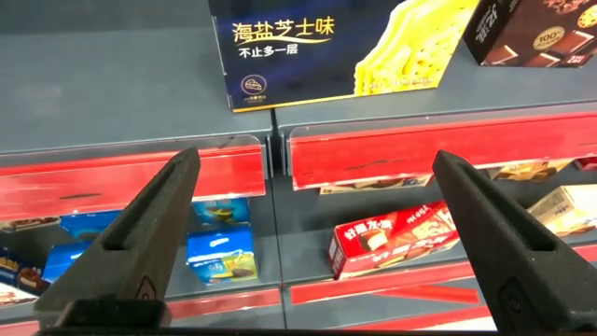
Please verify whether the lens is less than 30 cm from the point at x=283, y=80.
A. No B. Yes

B.

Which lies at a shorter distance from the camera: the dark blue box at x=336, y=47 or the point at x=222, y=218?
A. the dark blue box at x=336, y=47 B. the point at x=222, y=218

A.

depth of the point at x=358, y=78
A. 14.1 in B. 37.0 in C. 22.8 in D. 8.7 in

D.

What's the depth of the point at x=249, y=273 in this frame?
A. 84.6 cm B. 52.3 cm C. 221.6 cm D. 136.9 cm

B.

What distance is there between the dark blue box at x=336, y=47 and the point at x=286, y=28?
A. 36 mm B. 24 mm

A.

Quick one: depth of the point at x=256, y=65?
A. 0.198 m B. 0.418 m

A.

